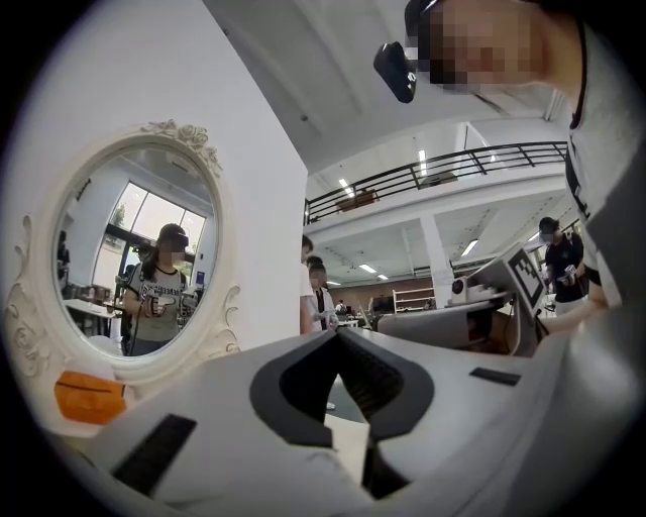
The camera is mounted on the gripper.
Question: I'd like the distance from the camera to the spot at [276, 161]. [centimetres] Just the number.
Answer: 69.0

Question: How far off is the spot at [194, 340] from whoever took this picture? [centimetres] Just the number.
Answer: 27.5

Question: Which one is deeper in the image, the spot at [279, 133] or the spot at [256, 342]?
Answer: spot at [279, 133]

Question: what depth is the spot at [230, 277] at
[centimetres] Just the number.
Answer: 39.9

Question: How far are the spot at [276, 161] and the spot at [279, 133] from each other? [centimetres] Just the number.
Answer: 23.2

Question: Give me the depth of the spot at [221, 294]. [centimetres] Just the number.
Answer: 36.4

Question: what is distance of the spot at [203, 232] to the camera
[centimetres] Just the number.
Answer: 36.3

